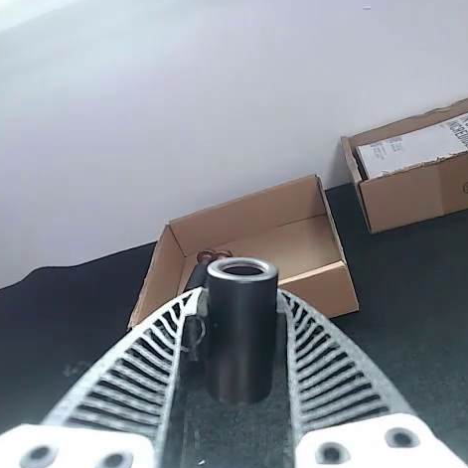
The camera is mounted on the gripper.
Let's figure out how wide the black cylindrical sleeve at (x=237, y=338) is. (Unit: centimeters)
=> roughly 1.9 cm
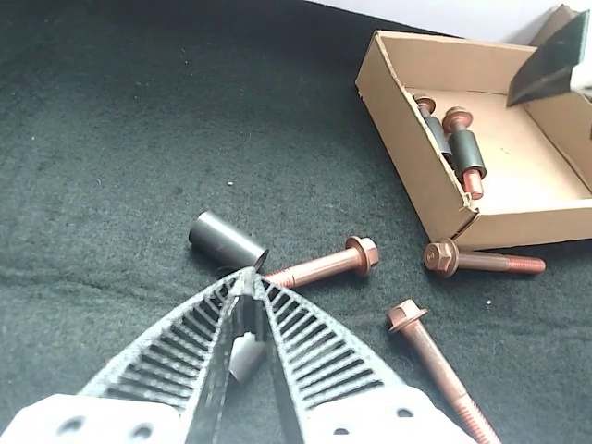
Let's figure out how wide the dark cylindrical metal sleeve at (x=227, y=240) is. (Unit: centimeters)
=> roughly 1.7 cm
